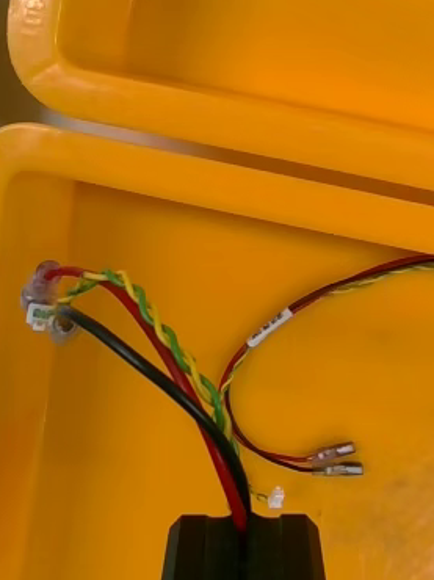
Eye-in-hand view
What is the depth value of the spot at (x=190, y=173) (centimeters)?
19.0 centimeters.
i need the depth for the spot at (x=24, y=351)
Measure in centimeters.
24.9 centimeters.
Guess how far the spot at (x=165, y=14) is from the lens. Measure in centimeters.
23.9 centimeters.
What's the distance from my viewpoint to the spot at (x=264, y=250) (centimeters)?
25.9 centimeters.
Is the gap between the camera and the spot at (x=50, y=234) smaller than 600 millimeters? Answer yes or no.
Yes.
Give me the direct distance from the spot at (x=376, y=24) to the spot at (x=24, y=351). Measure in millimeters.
189 millimeters.
